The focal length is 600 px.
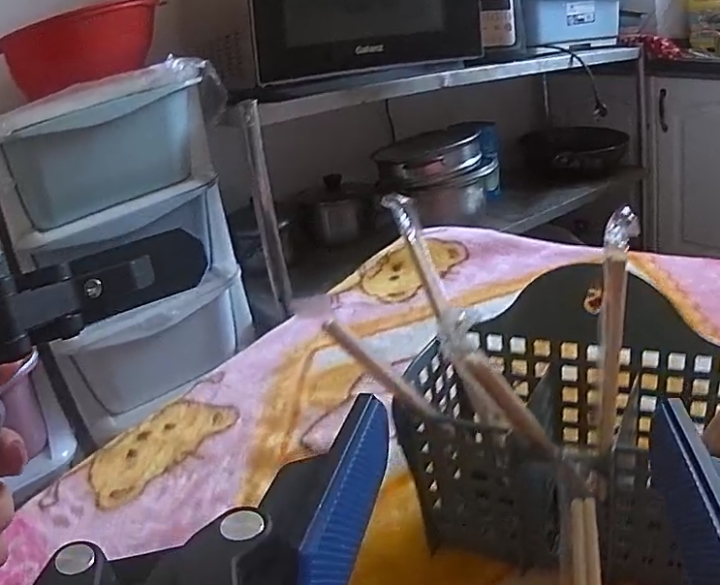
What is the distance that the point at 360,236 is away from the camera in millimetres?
1298

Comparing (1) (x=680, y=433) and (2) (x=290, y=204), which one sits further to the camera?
(2) (x=290, y=204)

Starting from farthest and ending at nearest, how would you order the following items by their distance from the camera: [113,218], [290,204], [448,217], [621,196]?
[621,196]
[290,204]
[448,217]
[113,218]

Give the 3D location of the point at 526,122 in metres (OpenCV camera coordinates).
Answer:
(0.511, -0.538, 1.767)

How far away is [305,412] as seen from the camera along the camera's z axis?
1.676 feet

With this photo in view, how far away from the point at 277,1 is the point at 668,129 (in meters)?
1.191

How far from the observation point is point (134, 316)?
0.892 meters

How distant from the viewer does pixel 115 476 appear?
18.57 inches

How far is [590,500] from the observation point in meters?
0.237

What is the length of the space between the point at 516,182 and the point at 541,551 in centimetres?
133.8

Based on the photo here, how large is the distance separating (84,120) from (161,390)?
1.473ft

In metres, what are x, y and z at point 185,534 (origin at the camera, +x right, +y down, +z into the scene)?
(-0.135, 0.172, 0.396)

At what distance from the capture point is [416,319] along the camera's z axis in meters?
0.633

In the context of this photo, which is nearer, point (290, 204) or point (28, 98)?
point (28, 98)

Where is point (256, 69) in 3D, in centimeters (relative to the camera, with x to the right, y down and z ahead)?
(-17.8, -34.5, 89.2)

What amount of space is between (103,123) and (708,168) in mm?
1490

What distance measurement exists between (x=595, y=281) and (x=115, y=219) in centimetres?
72.3

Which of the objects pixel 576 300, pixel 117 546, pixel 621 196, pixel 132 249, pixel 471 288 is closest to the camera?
pixel 132 249

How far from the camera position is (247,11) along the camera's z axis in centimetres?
86.4

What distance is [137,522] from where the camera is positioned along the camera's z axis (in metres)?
0.414

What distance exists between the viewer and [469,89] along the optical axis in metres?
1.613

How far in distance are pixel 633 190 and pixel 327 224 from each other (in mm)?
954
